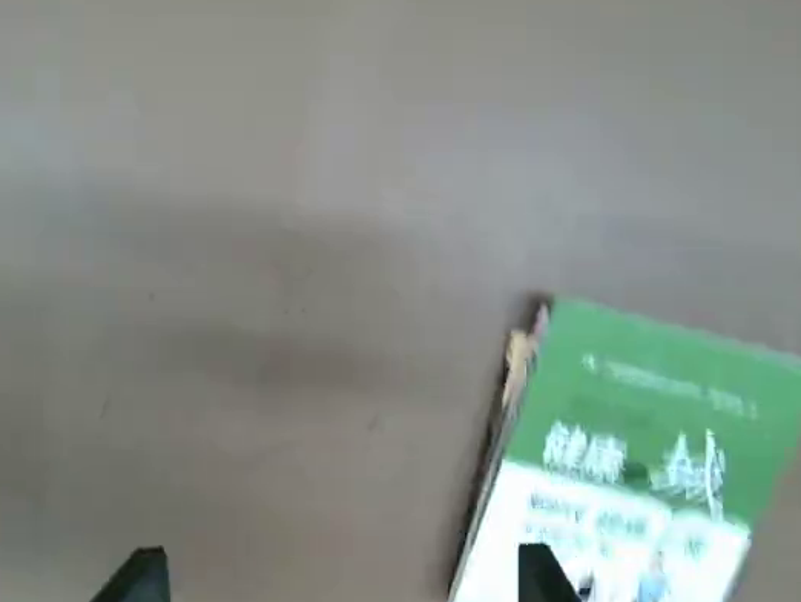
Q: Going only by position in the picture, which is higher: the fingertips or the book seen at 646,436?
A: the book seen at 646,436
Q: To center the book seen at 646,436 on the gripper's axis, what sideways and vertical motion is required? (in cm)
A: 17.7 cm right; 3.3 cm down
